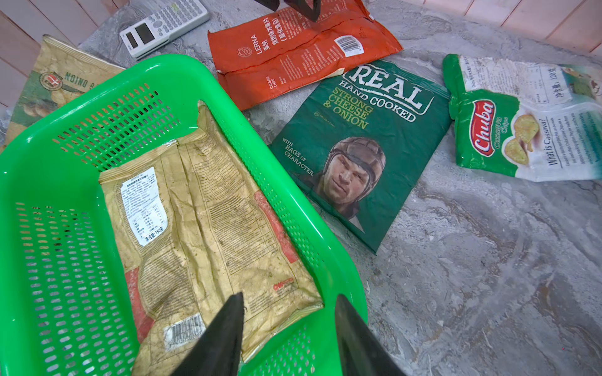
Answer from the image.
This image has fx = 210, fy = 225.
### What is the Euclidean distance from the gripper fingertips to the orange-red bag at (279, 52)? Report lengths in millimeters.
383mm

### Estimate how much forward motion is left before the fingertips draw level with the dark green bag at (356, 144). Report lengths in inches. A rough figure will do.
9in

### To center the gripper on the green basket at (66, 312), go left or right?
Left

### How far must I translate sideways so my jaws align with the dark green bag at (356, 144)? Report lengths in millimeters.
Right: 92mm

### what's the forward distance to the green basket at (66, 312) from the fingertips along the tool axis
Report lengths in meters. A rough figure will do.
0.07m

